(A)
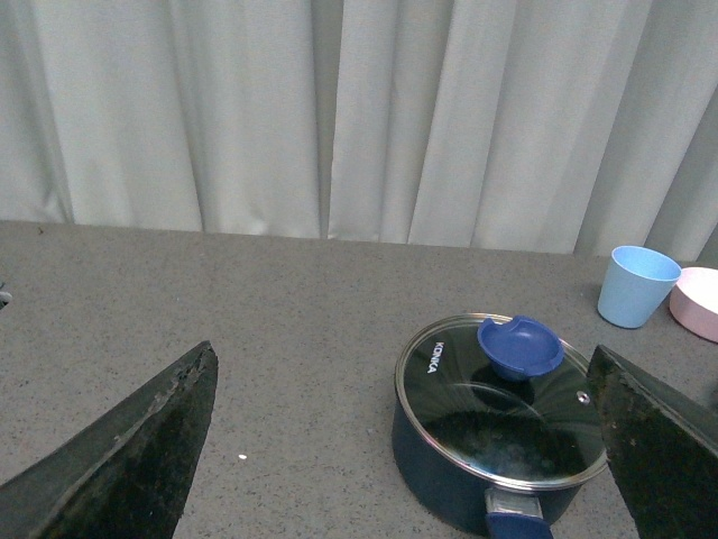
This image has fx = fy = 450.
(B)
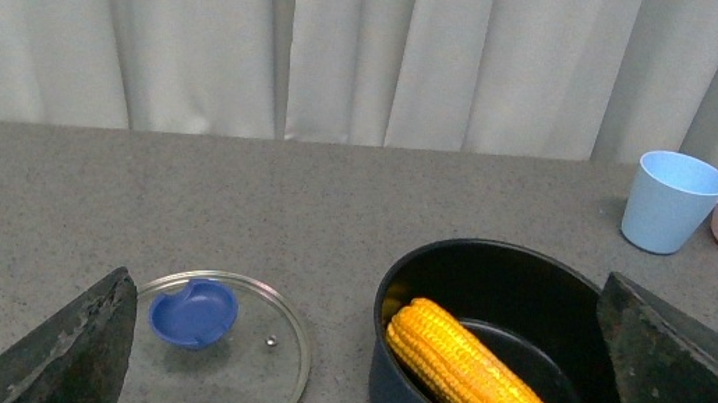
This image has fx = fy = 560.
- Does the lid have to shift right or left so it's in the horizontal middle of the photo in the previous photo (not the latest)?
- Left
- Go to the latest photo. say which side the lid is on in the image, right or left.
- Left
